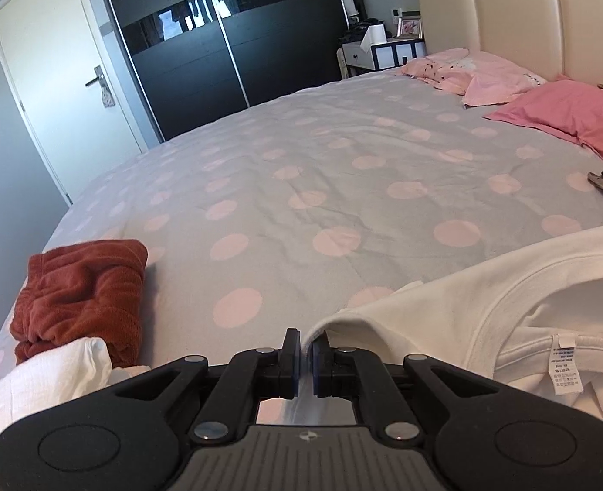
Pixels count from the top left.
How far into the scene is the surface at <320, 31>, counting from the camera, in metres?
about 2.085 metres

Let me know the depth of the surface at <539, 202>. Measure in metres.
about 0.447 metres

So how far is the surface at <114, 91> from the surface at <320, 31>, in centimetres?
about 159.8 centimetres

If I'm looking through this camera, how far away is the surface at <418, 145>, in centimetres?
about 69.8 centimetres

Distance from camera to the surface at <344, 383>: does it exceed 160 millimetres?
nope

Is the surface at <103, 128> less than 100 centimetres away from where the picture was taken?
nope

